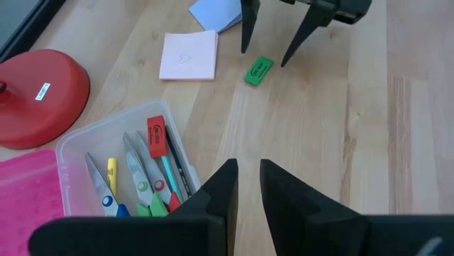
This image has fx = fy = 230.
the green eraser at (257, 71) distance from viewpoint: 30 centimeters
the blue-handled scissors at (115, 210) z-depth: 23 centimeters
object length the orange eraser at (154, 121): 5 centimeters
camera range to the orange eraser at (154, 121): 27 centimeters
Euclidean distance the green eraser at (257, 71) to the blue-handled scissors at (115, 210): 23 centimeters
